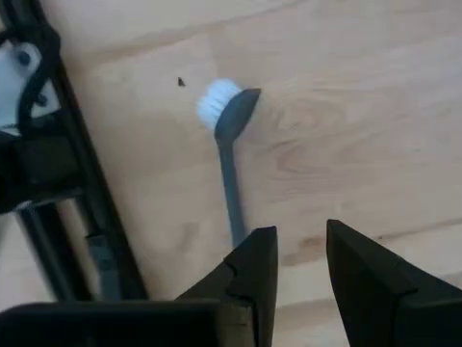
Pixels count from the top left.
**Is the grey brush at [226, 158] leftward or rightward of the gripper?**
left

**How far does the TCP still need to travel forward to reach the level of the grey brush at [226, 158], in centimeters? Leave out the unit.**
14.6

